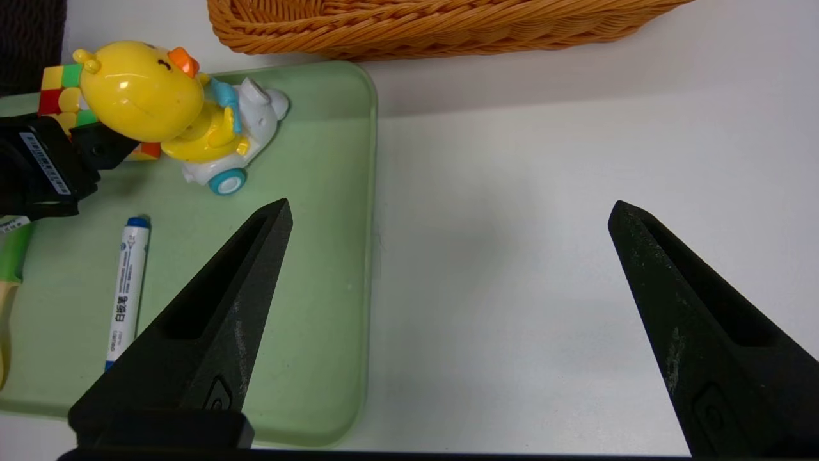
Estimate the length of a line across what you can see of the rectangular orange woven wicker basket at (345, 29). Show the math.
True size: about 24.9 cm
Edges: (214, 30), (636, 30)
Size in the image = 636 - 214 = 422 px
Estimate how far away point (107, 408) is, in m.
0.06
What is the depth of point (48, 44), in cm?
37.3
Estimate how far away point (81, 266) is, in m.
0.33
